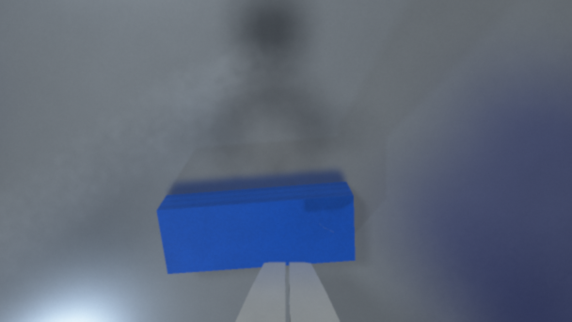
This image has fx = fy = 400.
Relative to the end effector, the spot at (36, 70) falls on the left.
Laterally, the spot at (47, 309) lies away from the gripper tips by 9.1 cm to the left.
The in-plane displacement between the gripper axis and the block seen at (257, 227) amounts to 1.0 cm to the left and 0.8 cm up.
Looking down the gripper's axis, the fingertips are behind the spot at (47, 309) by 2.2 cm.
In tool coordinates, the vertical delta from the gripper's pointing axis to the spot at (47, 309) is 3.2 cm down.
From the end effector fingertips to the spot at (3, 233) it is 10.4 cm.
